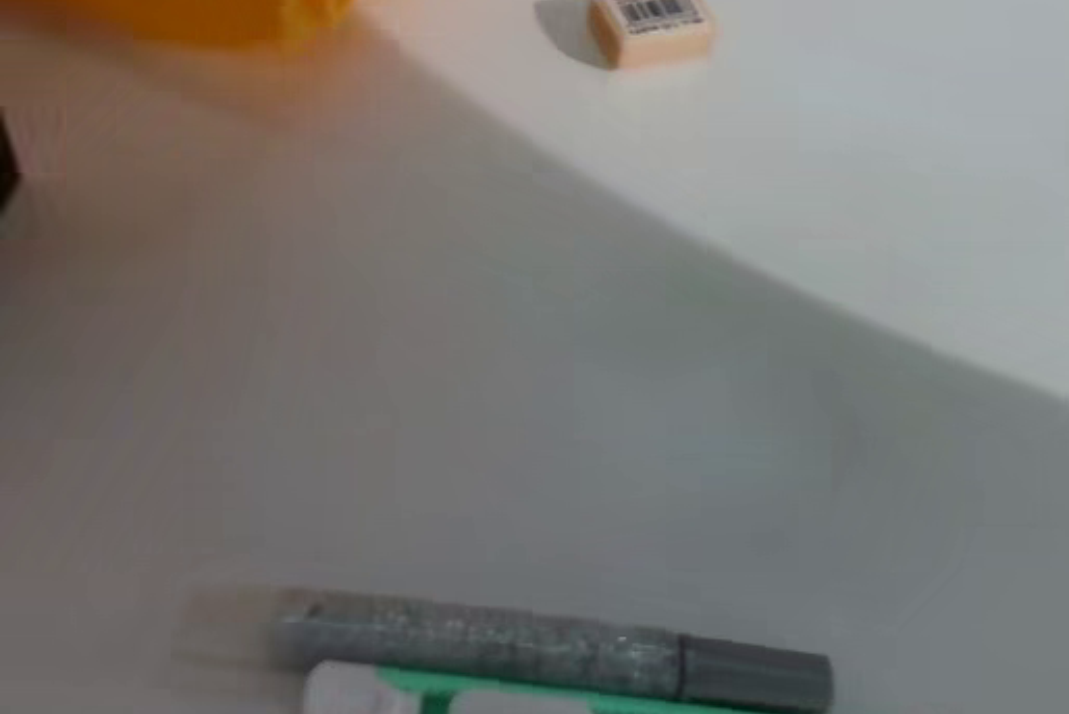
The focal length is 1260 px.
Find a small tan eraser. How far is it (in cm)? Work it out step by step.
Position in the image: (645, 23)
Edge pixels: (593, 33), (710, 13)
Size in pixels = sqrt((710 - 593)**2 + (33 - 13)**2) = 119 px
Physical size ~ 3.4 cm
Depth = focal length * physical size / size in pixels = 1260 * 3.4 / 119 = 36.0 cm
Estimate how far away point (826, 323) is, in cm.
32.9
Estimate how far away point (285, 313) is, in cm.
29.7
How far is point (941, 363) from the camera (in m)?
0.33
